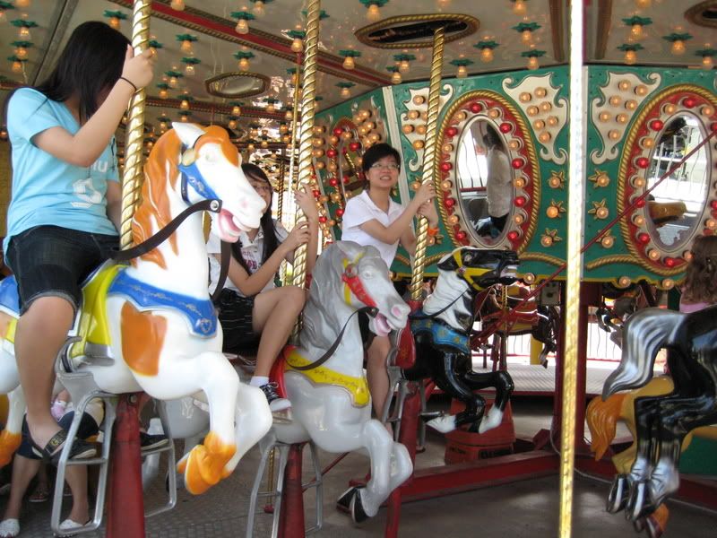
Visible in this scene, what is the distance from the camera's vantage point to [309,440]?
259 centimetres

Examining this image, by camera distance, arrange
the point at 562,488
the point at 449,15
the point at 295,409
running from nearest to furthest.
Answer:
1. the point at 562,488
2. the point at 295,409
3. the point at 449,15

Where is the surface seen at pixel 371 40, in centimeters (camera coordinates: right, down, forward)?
(8, -138, 443)

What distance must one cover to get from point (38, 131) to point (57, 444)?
0.77 metres

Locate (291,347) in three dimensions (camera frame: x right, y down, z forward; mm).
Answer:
(-241, 283, 2645)

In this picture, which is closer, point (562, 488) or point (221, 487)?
point (562, 488)

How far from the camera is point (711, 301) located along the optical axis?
354 cm

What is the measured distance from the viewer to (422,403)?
4352mm

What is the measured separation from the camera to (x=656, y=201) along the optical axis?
4656 mm

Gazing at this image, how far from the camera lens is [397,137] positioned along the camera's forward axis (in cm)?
512

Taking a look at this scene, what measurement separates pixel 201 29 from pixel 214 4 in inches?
14.0

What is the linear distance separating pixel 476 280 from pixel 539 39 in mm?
1654

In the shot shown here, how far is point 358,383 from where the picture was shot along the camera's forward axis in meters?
2.52

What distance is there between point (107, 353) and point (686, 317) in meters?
2.20

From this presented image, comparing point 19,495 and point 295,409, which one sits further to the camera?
point 19,495

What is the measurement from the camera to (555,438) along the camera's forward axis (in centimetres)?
491

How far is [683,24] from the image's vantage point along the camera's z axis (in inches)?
158

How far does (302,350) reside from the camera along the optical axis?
2.62 metres

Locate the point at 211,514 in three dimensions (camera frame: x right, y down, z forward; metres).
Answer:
(-0.74, 1.24, 3.70)

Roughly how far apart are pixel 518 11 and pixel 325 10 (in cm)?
103

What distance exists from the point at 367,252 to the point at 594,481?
2.88 meters

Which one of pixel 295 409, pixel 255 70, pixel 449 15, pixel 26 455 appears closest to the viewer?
pixel 295 409

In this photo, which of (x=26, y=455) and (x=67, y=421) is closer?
(x=67, y=421)
